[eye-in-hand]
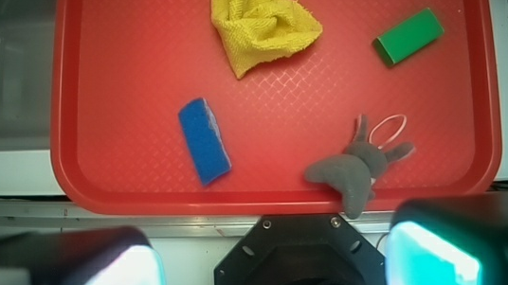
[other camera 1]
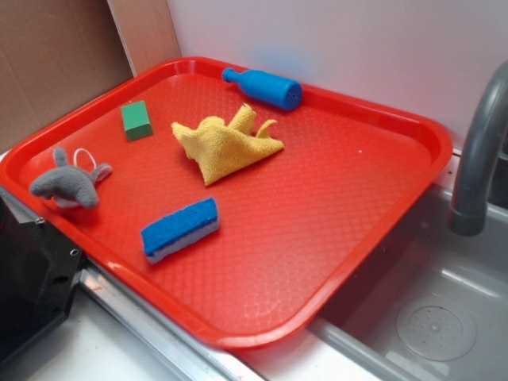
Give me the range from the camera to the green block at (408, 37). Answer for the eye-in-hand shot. Roughly 286 millimetres.
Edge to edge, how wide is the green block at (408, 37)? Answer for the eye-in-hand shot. Roughly 30 millimetres.
